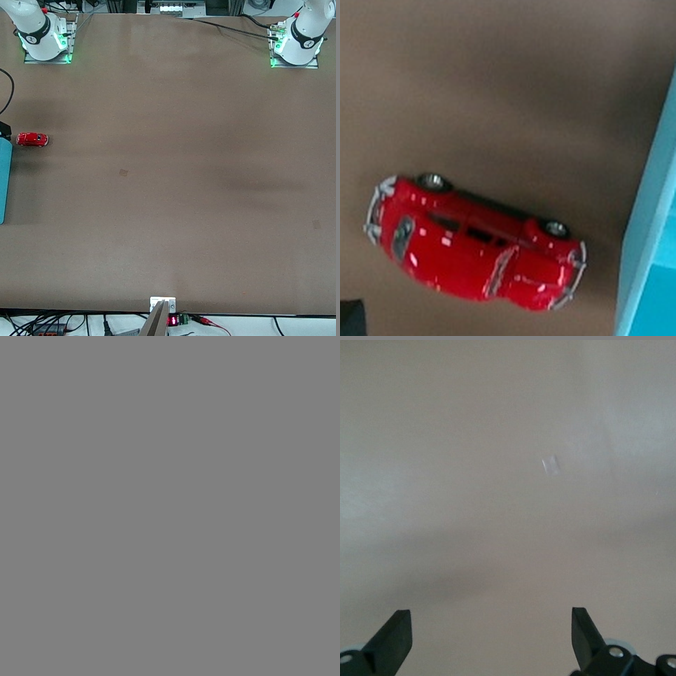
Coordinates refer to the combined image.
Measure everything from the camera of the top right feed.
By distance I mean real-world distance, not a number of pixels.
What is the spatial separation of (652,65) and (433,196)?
130 millimetres

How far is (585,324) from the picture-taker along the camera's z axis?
1.151 ft

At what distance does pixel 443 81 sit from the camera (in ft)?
1.017

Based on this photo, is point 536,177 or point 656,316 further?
point 536,177

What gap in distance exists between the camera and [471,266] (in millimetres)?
303

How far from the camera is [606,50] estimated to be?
29.1cm

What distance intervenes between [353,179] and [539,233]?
0.106 m

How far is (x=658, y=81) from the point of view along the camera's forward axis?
293mm

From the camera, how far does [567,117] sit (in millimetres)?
308

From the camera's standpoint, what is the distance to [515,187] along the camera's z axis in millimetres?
327

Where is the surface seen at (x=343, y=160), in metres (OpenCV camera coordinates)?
(-0.087, -0.005, 0.334)

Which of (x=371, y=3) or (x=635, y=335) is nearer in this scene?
(x=635, y=335)

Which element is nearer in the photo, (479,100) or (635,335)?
(635,335)

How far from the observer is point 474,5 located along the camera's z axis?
0.962 feet

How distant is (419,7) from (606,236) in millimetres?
156

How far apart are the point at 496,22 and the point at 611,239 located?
0.435 feet

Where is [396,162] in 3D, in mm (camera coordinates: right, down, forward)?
(-59, -4, 331)
